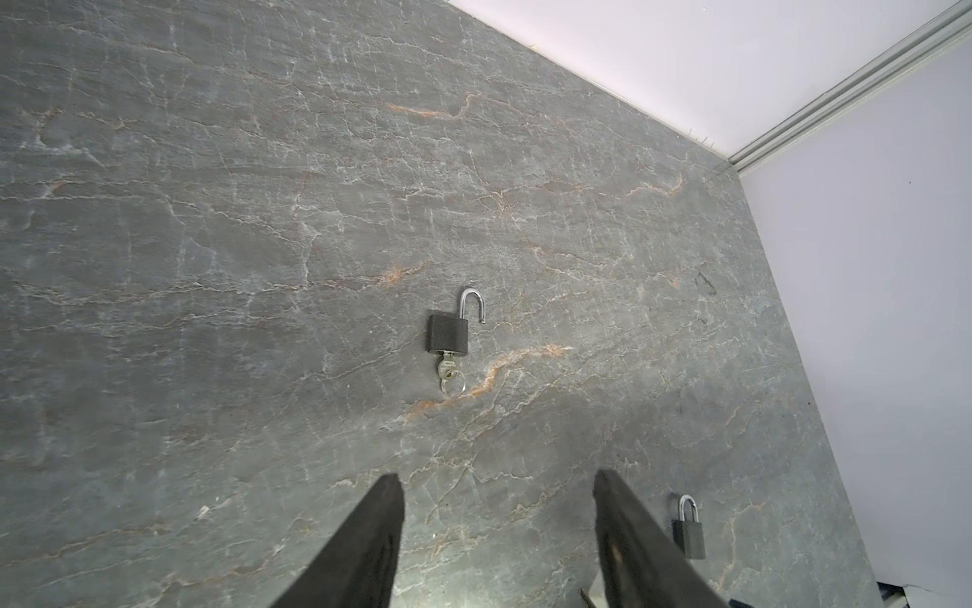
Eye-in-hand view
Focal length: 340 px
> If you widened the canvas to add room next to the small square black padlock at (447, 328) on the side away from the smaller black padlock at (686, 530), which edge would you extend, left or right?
left
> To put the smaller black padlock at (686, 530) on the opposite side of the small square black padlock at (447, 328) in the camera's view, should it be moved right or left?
left
